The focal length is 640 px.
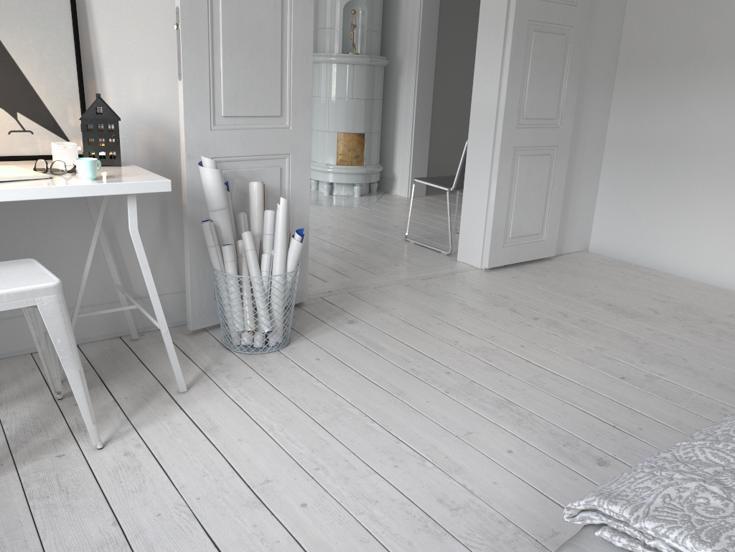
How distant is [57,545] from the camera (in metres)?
1.54

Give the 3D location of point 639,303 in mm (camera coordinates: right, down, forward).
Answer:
(1511, 166, 3541)

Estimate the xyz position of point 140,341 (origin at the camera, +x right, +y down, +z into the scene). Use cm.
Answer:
(-97, 29, 272)

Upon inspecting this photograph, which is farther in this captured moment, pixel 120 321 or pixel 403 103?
pixel 403 103

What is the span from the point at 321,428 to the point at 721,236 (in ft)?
10.0

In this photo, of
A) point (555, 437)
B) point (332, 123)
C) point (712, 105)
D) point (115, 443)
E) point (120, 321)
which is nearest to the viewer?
point (115, 443)

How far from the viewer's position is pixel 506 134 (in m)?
3.78

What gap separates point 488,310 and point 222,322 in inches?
53.4

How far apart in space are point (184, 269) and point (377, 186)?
13.7 feet

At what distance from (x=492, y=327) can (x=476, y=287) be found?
0.63 metres

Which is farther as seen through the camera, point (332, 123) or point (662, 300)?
point (332, 123)

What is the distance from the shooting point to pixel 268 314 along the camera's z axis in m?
2.65

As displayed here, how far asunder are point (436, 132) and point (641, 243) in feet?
12.0

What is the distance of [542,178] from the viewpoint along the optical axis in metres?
4.08

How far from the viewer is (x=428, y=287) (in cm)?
364

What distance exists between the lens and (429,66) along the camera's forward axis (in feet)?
20.3

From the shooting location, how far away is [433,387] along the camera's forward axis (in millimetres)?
2449

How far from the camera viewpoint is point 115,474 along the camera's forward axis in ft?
5.99

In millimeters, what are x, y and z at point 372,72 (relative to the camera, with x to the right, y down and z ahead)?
(51, -1906, 6051)

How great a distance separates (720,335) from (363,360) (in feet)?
5.94

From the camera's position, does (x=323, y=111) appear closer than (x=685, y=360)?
No

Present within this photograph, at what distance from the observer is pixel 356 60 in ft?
19.3

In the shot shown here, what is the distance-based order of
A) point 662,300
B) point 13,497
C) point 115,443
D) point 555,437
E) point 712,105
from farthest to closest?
point 712,105 → point 662,300 → point 555,437 → point 115,443 → point 13,497
